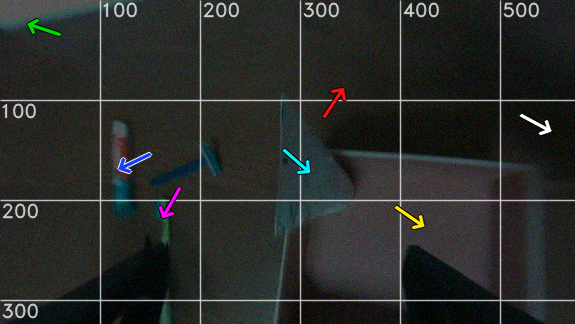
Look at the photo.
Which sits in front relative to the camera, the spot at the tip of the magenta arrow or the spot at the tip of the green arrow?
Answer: spot at the tip of the magenta arrow
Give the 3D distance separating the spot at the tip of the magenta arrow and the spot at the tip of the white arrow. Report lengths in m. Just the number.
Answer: 0.473
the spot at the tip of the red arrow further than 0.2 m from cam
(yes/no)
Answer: Yes.
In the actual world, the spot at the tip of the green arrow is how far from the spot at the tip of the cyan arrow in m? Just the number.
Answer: 0.772
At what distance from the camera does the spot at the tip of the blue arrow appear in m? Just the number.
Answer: 0.439
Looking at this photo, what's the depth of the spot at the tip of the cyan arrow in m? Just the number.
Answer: 0.190
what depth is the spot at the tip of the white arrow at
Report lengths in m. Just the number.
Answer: 0.299
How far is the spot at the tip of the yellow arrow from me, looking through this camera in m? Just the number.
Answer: 0.317
